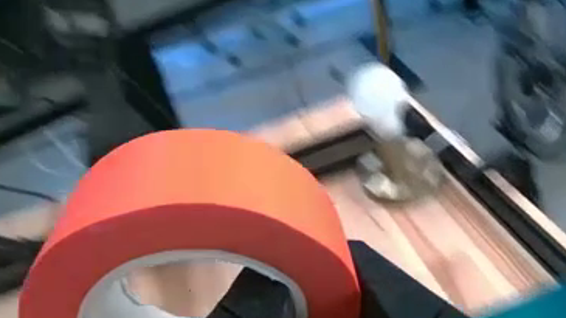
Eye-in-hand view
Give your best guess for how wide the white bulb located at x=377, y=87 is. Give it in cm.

Maybe 5.8 centimetres.

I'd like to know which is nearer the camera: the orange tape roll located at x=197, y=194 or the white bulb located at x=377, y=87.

The orange tape roll, it seems.

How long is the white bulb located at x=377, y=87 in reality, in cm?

It measures roughly 8.2 centimetres.

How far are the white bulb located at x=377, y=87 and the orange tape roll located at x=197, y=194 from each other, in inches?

Close to 19.2 inches.

